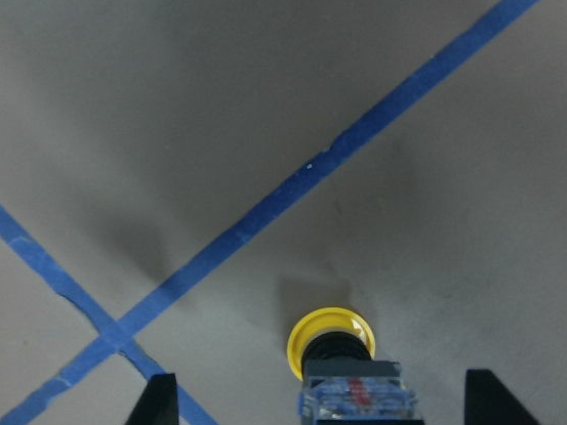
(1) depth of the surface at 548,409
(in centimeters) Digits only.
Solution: 23
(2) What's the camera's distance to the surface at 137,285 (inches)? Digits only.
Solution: 8
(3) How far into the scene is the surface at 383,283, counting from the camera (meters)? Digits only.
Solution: 0.21
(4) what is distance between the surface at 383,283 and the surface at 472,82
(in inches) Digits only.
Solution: 4
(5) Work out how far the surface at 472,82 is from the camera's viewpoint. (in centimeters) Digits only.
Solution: 20
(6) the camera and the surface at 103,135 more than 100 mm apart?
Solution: Yep
